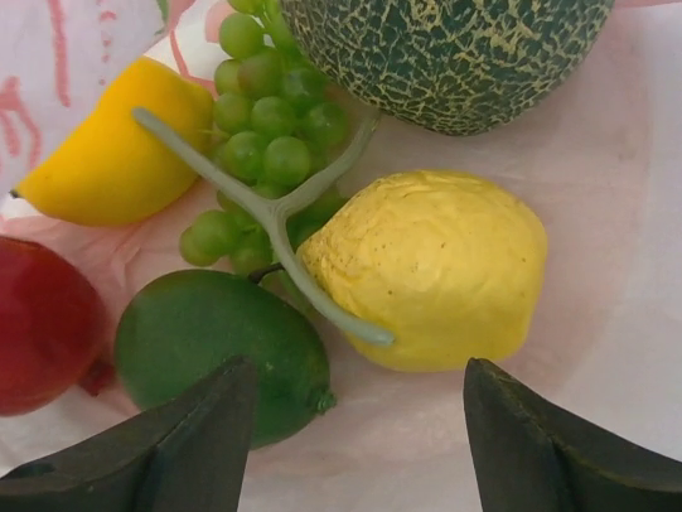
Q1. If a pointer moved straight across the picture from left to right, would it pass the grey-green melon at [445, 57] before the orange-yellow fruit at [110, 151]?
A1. No.

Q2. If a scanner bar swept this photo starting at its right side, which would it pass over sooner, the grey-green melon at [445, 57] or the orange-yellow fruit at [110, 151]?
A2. The grey-green melon.

